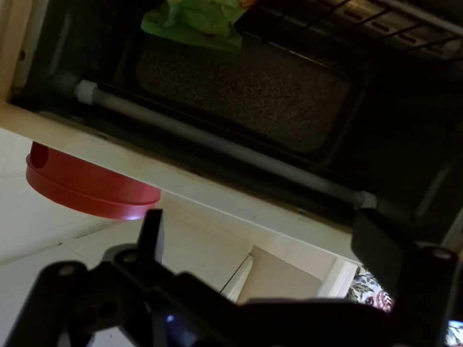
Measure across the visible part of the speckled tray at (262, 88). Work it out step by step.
Actual size ≈ 22.8 cm
Opposite edges: (145, 42), (335, 119)
Size in pixels = sqrt((335 - 145)^2 + (119 - 42)^2) = 205 px
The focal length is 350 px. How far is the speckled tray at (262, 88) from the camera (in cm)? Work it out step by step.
Distance from the camera = focal length * actual size / size in pixels = 350 * 22.8 / 205 = 38.9 cm
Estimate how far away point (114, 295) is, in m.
0.112
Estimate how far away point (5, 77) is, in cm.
18.0
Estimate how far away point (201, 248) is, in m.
0.833
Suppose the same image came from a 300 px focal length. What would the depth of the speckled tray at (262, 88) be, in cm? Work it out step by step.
Distance from the camera = focal length * actual size / size in pixels = 300 * 22.8 / 205 = 33.4 cm
